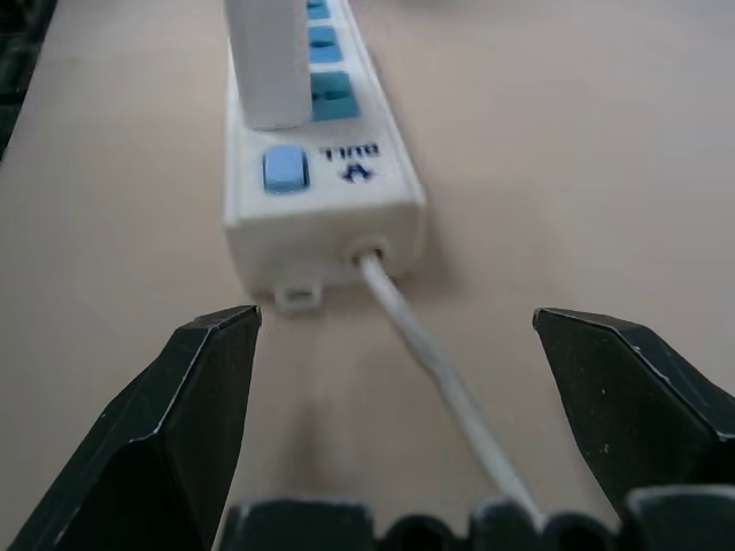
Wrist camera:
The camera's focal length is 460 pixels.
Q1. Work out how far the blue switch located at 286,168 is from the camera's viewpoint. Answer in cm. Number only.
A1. 13.1

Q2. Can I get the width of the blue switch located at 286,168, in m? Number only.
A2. 0.013

